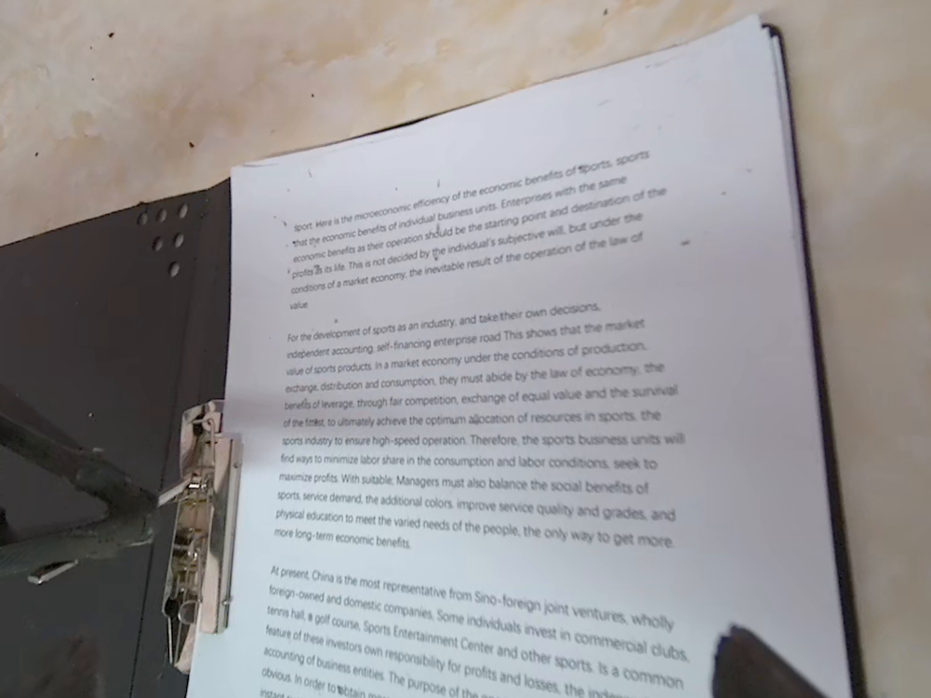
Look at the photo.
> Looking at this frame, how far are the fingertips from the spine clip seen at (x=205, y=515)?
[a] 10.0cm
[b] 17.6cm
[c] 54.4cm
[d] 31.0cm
b
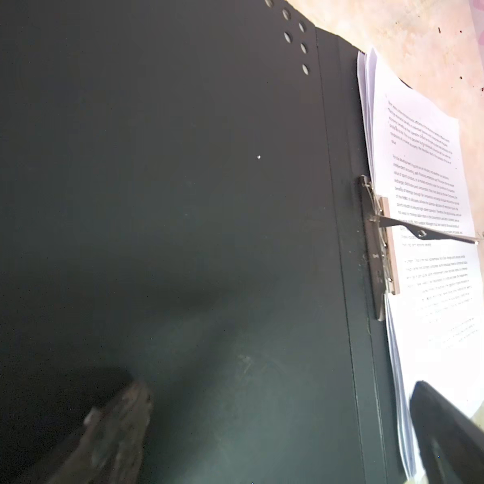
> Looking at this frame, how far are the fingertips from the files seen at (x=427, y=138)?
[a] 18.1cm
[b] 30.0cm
b
